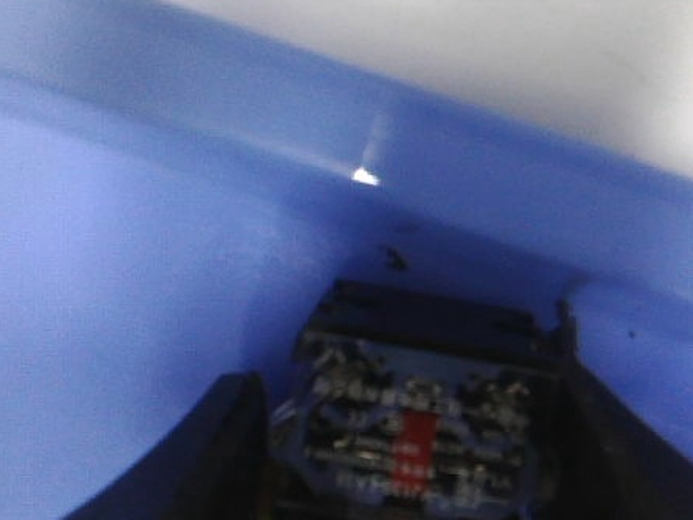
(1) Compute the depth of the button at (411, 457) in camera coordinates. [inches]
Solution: 4.0 in.
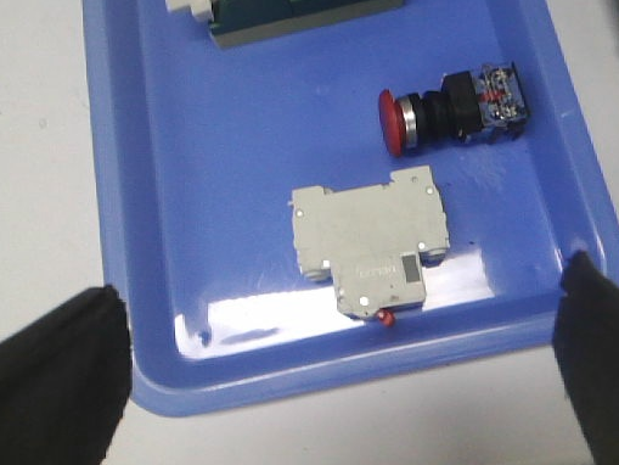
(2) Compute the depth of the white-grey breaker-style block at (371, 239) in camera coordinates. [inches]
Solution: 11.7 in.
